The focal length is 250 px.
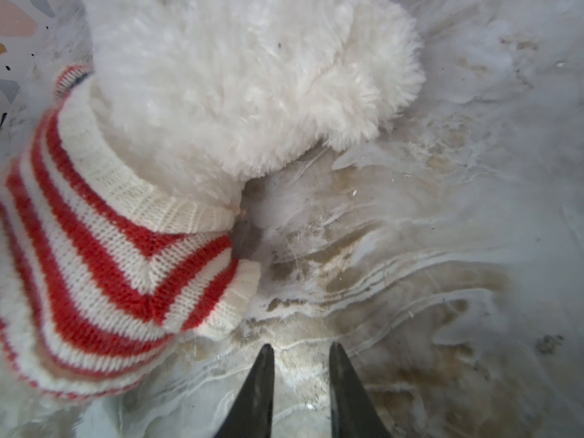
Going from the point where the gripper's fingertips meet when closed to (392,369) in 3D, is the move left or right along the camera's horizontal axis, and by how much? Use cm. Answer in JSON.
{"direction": "right", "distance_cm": 4.3}

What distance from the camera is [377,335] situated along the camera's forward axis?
11.5cm

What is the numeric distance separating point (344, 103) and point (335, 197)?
0.054 metres

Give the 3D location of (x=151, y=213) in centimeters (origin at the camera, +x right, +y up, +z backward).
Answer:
(-5.5, 0.2, -9.9)

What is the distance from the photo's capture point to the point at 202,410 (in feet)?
0.489

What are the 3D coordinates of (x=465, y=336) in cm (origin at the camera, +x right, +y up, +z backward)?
(7.2, -4.6, -10.0)

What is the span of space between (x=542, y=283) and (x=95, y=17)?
0.657ft

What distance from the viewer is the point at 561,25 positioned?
10.7cm

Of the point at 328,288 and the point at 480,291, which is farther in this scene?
the point at 328,288

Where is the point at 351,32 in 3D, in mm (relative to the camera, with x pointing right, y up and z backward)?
(22, 64, -89)

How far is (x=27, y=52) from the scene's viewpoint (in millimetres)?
479

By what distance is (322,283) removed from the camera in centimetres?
13.2

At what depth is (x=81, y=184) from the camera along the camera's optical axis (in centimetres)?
10.0

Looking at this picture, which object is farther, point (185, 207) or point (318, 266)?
point (318, 266)

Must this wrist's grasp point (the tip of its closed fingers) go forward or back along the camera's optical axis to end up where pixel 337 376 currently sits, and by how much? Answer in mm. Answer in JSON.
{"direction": "back", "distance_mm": 19}

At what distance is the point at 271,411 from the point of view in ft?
0.297

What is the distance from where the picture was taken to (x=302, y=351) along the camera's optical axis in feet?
0.425

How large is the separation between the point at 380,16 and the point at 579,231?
108mm

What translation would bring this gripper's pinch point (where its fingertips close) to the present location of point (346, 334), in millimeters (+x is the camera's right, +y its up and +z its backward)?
(25, -4, -27)

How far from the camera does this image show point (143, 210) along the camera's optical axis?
0.098 metres

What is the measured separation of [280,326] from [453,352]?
83 mm

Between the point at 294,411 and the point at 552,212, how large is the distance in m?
0.143

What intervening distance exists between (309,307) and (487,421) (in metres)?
0.082

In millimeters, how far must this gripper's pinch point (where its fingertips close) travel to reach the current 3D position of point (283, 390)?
49

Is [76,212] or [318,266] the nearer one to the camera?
[76,212]
